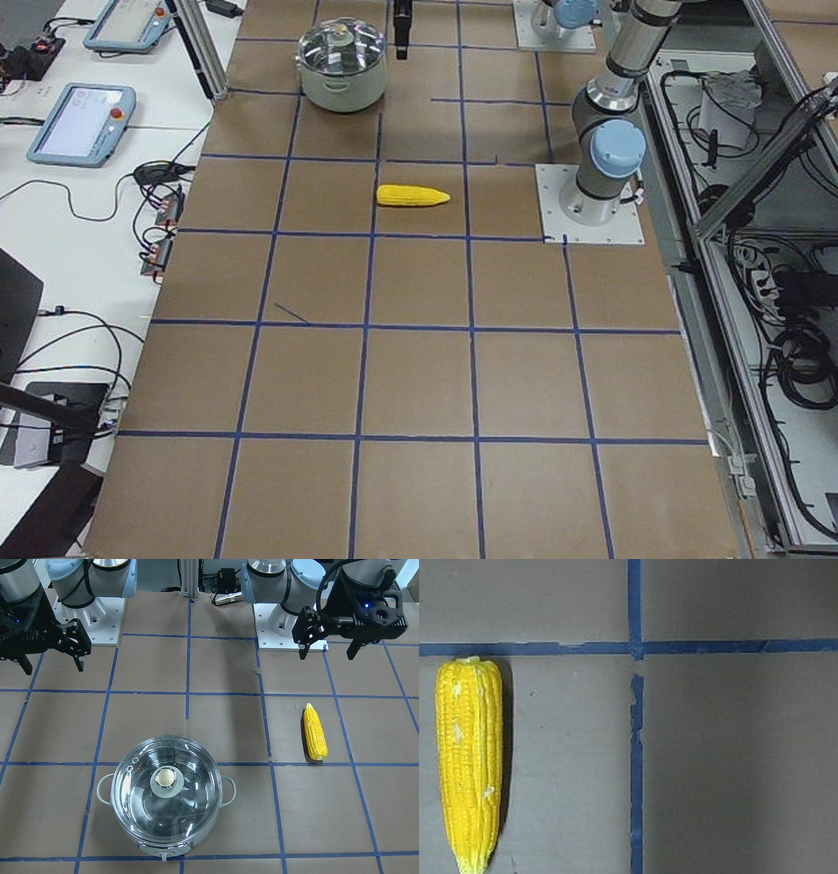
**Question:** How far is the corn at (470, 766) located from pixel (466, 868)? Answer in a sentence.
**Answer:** The Euclidean distance from the corn at (470, 766) to pixel (466, 868) measures 87 mm.

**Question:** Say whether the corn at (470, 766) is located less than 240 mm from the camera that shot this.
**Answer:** No

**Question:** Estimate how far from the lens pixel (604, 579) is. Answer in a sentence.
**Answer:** Pixel (604, 579) appears at a camera distance of 494 mm.

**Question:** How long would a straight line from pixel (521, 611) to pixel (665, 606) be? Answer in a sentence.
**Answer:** The distance of pixel (521, 611) from pixel (665, 606) is about 116 mm.

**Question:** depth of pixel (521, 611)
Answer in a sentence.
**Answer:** In camera coordinates, pixel (521, 611) has a depth of 494 mm.

